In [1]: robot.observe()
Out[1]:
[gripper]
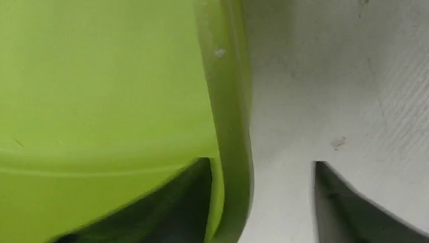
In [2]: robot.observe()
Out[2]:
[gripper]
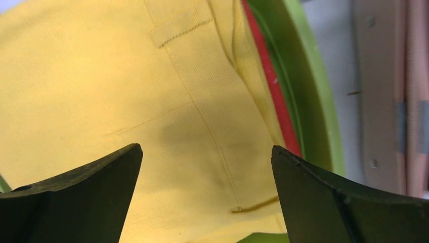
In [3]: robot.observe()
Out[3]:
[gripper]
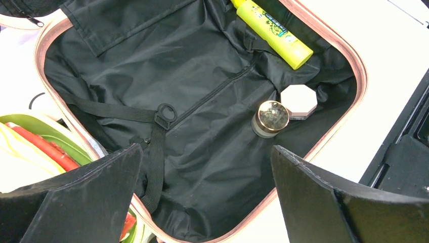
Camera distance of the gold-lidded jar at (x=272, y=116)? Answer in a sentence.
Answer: Measured from the camera, the gold-lidded jar at (x=272, y=116) is 378 mm away.
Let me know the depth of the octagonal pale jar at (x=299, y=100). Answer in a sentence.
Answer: The distance between the lens and the octagonal pale jar at (x=299, y=100) is 407 mm.
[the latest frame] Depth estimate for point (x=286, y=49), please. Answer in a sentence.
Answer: Measured from the camera, point (x=286, y=49) is 406 mm away.
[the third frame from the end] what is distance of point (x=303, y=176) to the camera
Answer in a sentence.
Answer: From where the picture was taken, point (x=303, y=176) is about 211 mm away.
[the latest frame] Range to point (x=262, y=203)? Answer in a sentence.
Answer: Measured from the camera, point (x=262, y=203) is 275 mm away.
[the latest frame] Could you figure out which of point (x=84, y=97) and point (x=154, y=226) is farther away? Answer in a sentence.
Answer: Of the pair point (x=84, y=97) and point (x=154, y=226), the one farther out is point (x=84, y=97).
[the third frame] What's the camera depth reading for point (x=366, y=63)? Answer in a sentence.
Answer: In camera coordinates, point (x=366, y=63) has a depth of 351 mm.
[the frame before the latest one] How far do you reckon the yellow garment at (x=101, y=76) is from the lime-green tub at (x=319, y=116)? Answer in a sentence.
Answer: The 3D distance between the yellow garment at (x=101, y=76) and the lime-green tub at (x=319, y=116) comes to 172 mm.
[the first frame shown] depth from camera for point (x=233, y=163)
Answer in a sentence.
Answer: Point (x=233, y=163) appears at a camera distance of 117 mm.
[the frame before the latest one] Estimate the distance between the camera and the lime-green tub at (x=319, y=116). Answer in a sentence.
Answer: Measured from the camera, the lime-green tub at (x=319, y=116) is 173 mm away.
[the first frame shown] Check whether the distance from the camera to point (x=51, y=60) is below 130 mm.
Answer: No.
